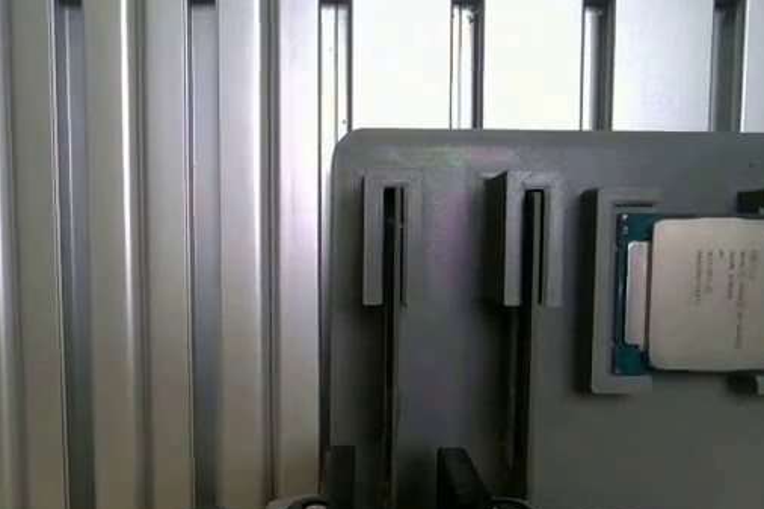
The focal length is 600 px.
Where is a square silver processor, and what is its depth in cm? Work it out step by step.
Location: (717, 272)
Edges: (717, 218), (717, 370)
Span in the image = 370 - 218 = 152 px
Physical span ≈ 4.2 cm
Distance = focal length * physical span / span in the image = 600 * 4.2 / 152 = 16.6 cm
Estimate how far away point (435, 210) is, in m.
0.174
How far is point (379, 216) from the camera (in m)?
0.157
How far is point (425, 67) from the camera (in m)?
0.180
